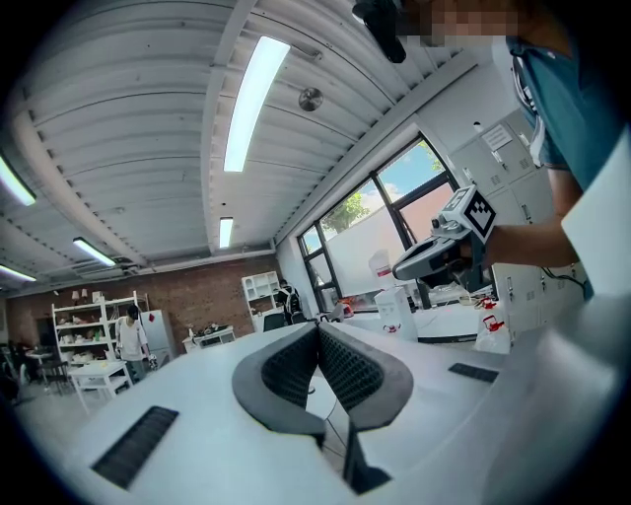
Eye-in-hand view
<question>Compute the depth of pixel [342, 150] in camera coordinates.
Options: 2.17 metres | 0.61 metres | 4.08 metres | 1.15 metres</question>
<answer>2.17 metres</answer>
<question>Compute the depth of pixel [287, 143] in camera coordinates.
Options: 3.69 metres | 1.73 metres</question>
<answer>1.73 metres</answer>
<question>Compute the depth of pixel [245, 248] in camera coordinates.
Options: 2.42 metres | 1.30 metres | 4.50 metres</question>
<answer>4.50 metres</answer>
<question>Compute the depth of pixel [398, 293] in camera coordinates.
Options: 1.82 metres | 1.17 metres</question>
<answer>1.82 metres</answer>
